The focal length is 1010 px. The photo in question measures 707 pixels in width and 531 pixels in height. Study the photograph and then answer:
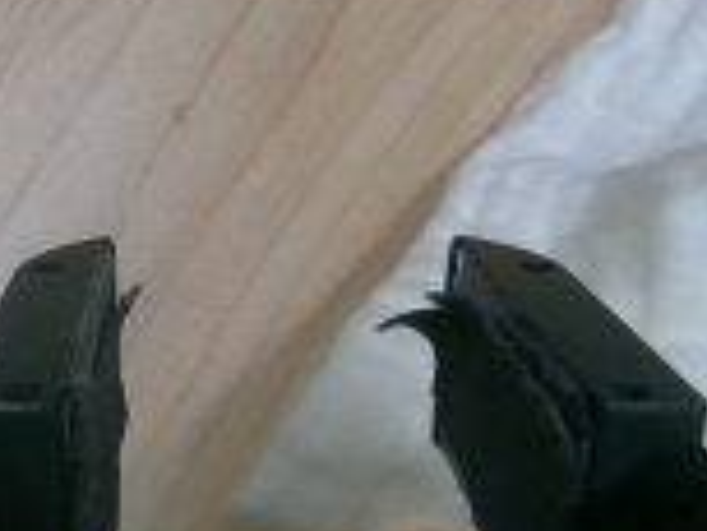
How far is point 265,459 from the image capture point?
14.6 centimetres

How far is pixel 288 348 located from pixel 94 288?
6.0 cm

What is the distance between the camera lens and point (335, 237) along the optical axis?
0.167 meters

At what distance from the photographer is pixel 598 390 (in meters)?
0.081

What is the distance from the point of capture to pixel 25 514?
7.6 centimetres

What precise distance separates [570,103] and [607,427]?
122 mm

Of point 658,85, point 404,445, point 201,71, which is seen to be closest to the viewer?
point 404,445

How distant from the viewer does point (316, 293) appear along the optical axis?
0.161 metres

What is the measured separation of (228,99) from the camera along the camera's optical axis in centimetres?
17.5

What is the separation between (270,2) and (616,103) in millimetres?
66

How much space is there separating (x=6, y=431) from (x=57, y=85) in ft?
0.346

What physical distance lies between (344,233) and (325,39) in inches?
1.61

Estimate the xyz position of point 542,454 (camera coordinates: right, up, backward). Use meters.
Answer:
(0.016, -0.016, -0.086)

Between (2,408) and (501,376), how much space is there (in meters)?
0.046

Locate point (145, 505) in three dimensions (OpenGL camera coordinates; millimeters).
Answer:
(-30, -34, -138)

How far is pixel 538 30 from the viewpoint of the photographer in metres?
0.201

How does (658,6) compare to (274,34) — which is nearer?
(274,34)

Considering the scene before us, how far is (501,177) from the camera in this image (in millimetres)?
180

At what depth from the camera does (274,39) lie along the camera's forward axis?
18.4 cm

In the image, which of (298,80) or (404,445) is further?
(298,80)

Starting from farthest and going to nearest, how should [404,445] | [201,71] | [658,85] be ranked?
[658,85] → [201,71] → [404,445]

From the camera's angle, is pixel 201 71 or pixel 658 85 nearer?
pixel 201 71

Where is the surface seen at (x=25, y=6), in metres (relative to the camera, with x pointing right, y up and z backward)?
(-0.058, 0.046, -0.174)
